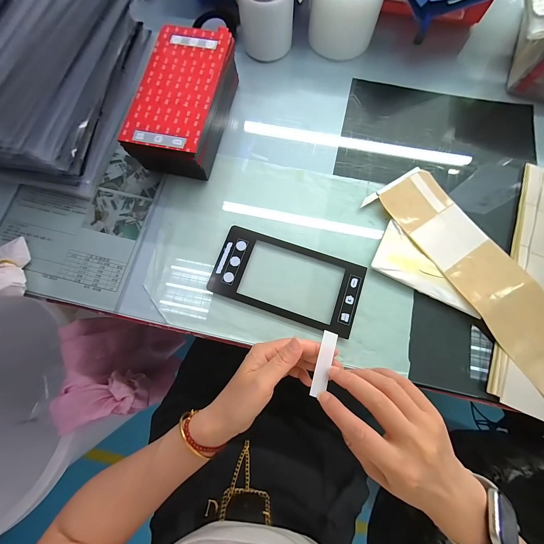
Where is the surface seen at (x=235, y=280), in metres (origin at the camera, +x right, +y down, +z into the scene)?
(-0.050, 0.011, 0.335)

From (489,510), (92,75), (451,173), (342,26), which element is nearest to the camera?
(489,510)

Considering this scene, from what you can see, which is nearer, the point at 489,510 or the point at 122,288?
the point at 489,510

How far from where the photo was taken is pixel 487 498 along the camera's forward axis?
8.34 inches

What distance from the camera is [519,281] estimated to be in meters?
0.316

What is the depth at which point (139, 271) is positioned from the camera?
343mm

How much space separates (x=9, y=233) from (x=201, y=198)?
28.9 cm

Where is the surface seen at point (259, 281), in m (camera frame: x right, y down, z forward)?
(-0.017, 0.013, 0.337)

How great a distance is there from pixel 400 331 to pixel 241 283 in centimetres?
22.1

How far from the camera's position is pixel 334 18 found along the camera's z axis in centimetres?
40.9

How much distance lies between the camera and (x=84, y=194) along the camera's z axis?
362mm

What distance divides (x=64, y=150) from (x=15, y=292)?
200 millimetres

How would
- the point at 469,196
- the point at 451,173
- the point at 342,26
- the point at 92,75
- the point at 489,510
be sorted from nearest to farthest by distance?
the point at 489,510 → the point at 92,75 → the point at 342,26 → the point at 469,196 → the point at 451,173

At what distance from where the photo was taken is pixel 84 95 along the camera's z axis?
0.347 metres

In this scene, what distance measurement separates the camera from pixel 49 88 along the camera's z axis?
0.992 feet

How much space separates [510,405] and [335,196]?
13.29 inches

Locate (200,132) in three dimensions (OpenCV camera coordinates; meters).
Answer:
(-0.090, -0.176, 0.309)

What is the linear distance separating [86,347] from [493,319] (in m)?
0.693

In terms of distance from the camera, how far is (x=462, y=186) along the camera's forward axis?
104.3cm

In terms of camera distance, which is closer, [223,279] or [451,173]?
[223,279]

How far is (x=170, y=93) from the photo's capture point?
32.5cm

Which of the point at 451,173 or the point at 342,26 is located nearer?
the point at 342,26

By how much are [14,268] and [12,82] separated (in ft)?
0.717
